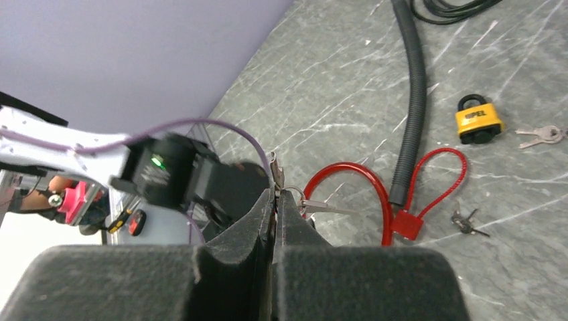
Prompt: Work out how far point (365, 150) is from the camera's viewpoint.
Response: 49.2 cm

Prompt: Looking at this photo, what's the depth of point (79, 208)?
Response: 139.8 cm

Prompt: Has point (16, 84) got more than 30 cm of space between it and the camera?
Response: Yes

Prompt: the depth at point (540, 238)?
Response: 31.4 cm

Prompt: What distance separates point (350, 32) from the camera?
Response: 60.2 cm

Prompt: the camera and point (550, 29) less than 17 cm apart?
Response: No

